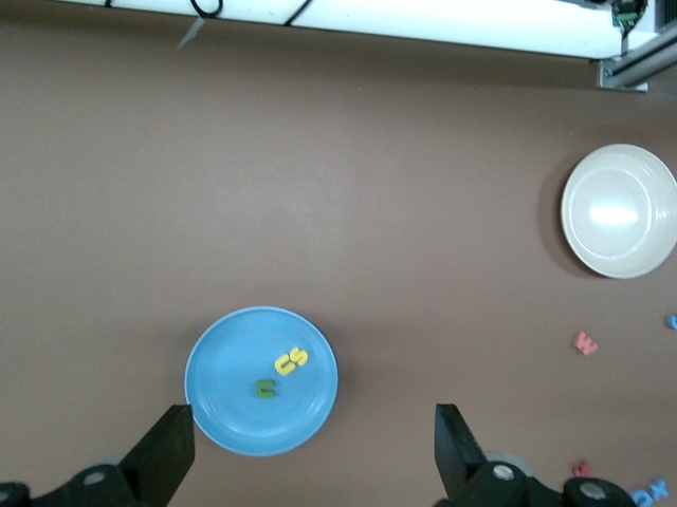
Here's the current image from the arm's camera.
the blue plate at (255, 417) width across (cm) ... 20
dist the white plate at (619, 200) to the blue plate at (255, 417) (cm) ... 62
